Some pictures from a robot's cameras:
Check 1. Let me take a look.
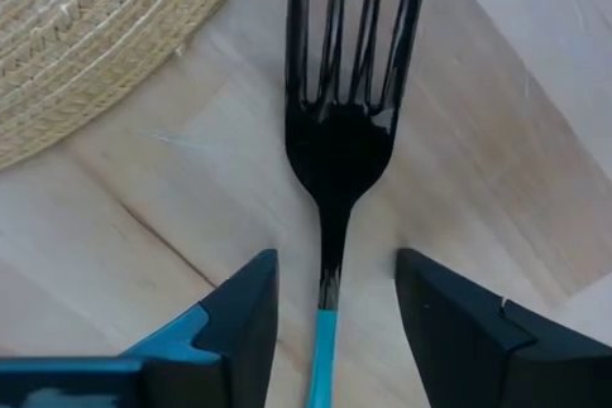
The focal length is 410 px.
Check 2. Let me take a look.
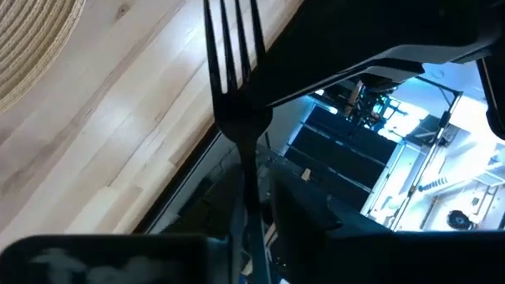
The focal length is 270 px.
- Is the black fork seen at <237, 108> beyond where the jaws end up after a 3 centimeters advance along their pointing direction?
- No
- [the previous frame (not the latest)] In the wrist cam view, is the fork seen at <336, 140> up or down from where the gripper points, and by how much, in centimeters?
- Up by 3.5 centimeters
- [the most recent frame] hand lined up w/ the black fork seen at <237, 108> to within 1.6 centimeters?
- No
